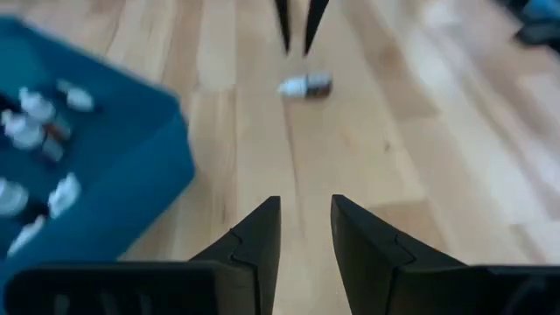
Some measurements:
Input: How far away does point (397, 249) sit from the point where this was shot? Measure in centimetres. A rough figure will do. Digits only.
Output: 6
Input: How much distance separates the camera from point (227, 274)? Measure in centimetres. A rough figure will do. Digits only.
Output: 4
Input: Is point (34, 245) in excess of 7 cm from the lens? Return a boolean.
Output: True
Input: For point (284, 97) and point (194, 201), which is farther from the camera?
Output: point (284, 97)
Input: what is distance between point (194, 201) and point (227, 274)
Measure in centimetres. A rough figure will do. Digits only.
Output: 18
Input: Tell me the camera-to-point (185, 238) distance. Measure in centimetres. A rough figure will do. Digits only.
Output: 20
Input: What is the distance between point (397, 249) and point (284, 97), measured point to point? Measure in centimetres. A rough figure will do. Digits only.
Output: 22
